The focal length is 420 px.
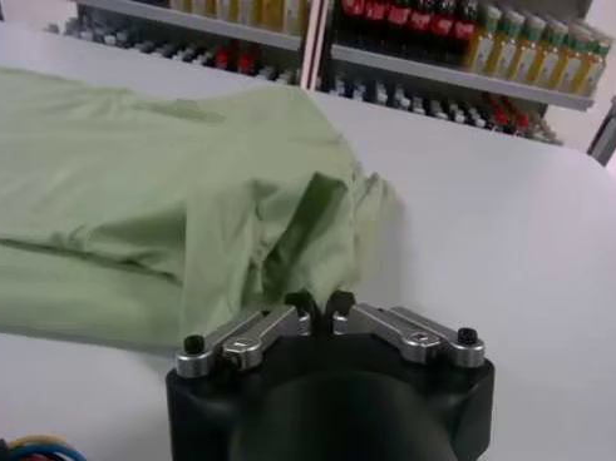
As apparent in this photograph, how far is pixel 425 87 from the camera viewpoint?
5.182 ft

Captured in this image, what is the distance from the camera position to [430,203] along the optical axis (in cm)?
38.7

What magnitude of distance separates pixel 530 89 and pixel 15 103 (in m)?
1.37

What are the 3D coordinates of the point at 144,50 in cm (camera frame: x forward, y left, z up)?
(147.1, 56.0, 62.0)

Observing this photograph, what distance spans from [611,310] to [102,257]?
0.36 m

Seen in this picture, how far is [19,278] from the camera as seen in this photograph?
23.3 cm

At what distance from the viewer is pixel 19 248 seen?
254mm

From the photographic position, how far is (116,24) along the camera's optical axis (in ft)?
5.26

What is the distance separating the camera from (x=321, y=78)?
1317 millimetres

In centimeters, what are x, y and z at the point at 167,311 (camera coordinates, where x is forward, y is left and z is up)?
(25.6, 8.4, -4.9)

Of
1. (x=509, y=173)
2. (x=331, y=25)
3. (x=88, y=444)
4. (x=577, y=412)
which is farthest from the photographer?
(x=331, y=25)

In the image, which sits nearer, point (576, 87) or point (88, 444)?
point (88, 444)

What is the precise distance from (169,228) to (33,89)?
11.54 inches

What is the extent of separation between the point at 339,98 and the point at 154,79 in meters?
0.25

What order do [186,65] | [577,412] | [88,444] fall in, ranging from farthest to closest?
[186,65]
[577,412]
[88,444]

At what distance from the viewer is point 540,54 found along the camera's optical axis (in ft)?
4.17

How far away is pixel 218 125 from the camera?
1.465 feet

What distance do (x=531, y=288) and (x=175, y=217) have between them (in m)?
0.26

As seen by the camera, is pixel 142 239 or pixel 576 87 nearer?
pixel 142 239

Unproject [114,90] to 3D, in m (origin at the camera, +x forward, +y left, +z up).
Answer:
(0.468, 0.210, 0.153)

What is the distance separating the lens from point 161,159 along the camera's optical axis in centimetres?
36.3

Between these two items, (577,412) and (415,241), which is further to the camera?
(415,241)

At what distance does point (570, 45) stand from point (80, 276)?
151.5cm
